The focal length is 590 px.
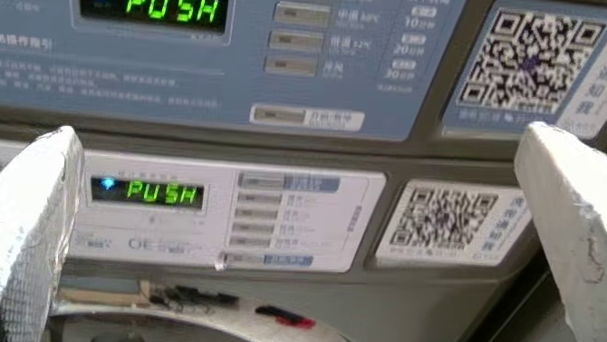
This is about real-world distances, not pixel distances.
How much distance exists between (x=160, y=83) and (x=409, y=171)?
166mm

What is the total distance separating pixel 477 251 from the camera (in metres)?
0.456

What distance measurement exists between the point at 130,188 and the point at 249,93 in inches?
4.12

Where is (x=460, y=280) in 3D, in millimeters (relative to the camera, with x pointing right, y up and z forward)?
(124, -87, 483)

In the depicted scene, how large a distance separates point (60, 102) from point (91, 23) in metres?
0.056

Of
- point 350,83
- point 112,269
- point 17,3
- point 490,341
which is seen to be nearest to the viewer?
point 17,3

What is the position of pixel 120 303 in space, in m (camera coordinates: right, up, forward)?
(-0.152, -0.109, 0.474)

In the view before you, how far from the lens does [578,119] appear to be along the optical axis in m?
0.365

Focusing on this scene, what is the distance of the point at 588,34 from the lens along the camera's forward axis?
0.320 metres

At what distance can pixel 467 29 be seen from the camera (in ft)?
1.001

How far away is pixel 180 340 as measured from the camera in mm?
542

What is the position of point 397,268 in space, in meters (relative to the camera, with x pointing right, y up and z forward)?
(0.070, -0.074, 0.459)

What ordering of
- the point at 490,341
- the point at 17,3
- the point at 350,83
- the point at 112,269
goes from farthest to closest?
the point at 490,341, the point at 112,269, the point at 350,83, the point at 17,3

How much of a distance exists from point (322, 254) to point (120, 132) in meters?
0.173

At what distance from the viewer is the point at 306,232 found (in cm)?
40.6

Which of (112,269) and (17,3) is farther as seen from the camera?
(112,269)

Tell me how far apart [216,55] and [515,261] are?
0.304 m

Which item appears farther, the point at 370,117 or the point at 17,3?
the point at 370,117

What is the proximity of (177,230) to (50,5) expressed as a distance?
0.174 m

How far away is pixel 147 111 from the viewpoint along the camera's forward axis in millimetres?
316

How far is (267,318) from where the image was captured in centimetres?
50.8

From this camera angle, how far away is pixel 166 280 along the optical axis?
434 millimetres

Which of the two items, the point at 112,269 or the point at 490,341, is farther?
the point at 490,341
